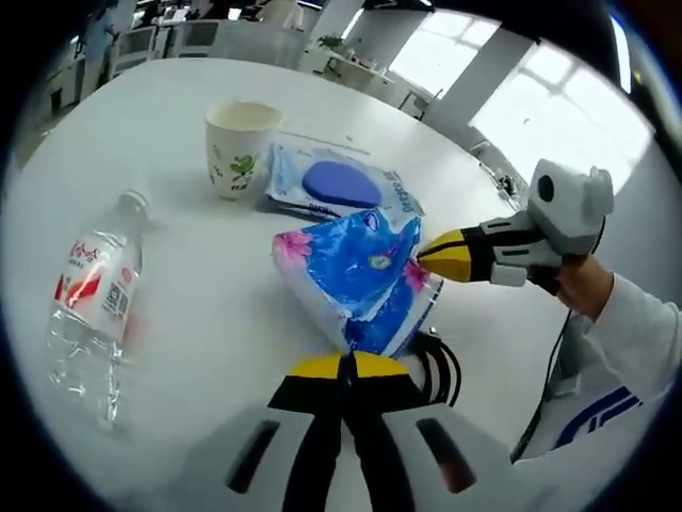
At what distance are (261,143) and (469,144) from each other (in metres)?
2.728

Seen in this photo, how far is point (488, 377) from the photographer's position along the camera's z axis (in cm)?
22.0

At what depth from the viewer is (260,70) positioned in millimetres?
497

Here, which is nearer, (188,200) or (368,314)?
(368,314)

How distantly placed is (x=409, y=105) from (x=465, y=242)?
324.8cm

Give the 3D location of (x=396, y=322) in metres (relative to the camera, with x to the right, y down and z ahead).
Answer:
(0.034, 0.047, 0.149)

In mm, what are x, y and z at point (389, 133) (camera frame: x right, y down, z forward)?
(112, -330, 546)

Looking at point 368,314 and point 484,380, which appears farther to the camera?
point 484,380

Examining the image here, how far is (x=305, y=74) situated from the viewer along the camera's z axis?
65.8 cm

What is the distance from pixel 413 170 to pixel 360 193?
244 millimetres

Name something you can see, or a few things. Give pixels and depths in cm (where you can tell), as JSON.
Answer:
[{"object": "water bottle", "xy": [95, 292]}, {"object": "paper cup", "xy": [240, 144], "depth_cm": 14.9}, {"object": "white round table", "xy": [214, 341], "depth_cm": 12.6}]

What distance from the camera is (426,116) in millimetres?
2594

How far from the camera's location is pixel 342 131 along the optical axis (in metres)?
0.407

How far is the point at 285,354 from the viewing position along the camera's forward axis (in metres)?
0.146

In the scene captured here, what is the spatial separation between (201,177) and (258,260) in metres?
0.120

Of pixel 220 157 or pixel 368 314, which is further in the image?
pixel 220 157

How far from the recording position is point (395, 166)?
0.418 metres

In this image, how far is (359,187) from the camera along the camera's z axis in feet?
0.946
